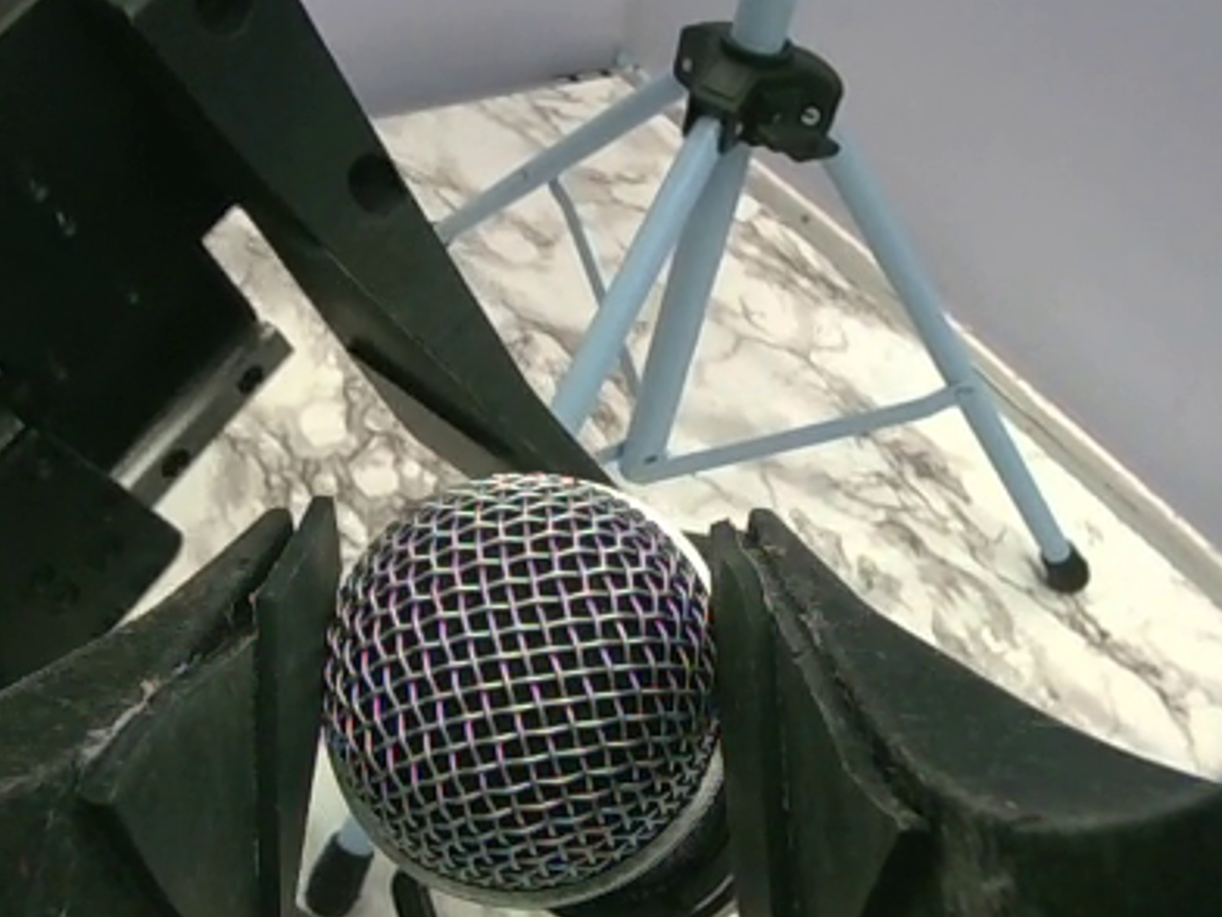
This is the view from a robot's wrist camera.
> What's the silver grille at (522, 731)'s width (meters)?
about 0.029 meters
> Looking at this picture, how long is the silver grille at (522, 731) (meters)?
about 0.046 meters
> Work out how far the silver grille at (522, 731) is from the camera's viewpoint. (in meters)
about 0.117 meters
